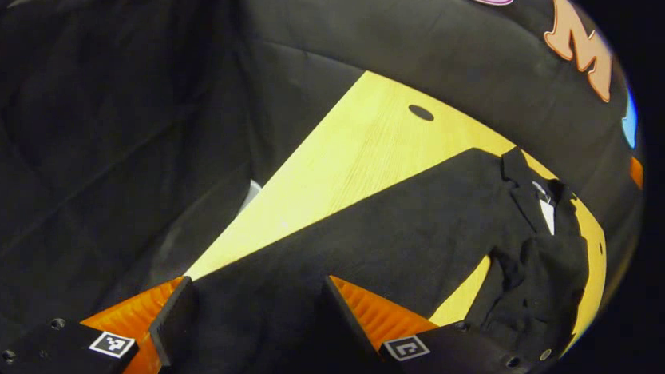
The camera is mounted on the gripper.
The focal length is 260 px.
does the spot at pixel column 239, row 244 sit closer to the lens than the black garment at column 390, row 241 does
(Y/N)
Y
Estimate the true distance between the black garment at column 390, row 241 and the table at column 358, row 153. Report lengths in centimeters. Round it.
12
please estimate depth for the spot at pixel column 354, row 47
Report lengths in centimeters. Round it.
53
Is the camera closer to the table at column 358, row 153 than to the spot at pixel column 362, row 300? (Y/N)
N
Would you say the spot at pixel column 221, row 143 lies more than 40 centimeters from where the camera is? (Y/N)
Y
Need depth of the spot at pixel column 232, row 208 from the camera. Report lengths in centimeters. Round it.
78
